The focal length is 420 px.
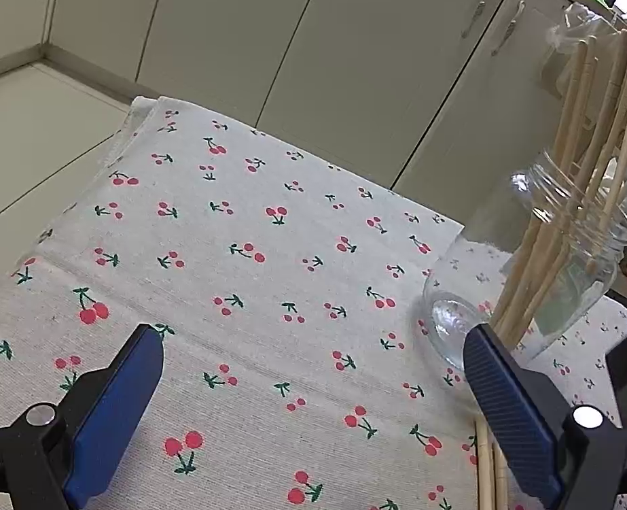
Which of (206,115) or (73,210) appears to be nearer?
(73,210)

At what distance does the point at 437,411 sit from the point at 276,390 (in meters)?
0.09

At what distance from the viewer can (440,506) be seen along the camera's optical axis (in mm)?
154

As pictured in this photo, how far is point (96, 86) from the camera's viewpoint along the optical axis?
103.2cm

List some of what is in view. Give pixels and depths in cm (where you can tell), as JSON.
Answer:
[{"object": "cherry-print cloth", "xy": [246, 291], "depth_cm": 20.0}, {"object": "clear glass jar", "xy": [539, 277]}]

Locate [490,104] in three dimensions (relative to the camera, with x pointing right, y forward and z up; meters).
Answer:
(0.397, 0.829, 0.328)

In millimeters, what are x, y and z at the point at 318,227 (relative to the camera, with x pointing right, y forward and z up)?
(3, 260, 17)

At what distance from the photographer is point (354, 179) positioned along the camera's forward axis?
32.2 centimetres

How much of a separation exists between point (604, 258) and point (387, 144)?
840mm

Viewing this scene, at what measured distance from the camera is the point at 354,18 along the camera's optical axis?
31.41 inches

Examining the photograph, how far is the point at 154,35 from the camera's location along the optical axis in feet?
2.99

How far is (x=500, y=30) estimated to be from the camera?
2.387ft

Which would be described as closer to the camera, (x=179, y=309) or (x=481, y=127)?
(x=179, y=309)

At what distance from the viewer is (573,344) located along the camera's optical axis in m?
0.29

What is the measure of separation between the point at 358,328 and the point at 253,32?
868 mm

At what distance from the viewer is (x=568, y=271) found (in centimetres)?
16.9

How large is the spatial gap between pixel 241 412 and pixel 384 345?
8.9 cm

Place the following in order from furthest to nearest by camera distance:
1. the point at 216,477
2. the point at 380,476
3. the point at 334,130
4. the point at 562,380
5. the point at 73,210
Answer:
the point at 334,130, the point at 562,380, the point at 73,210, the point at 380,476, the point at 216,477
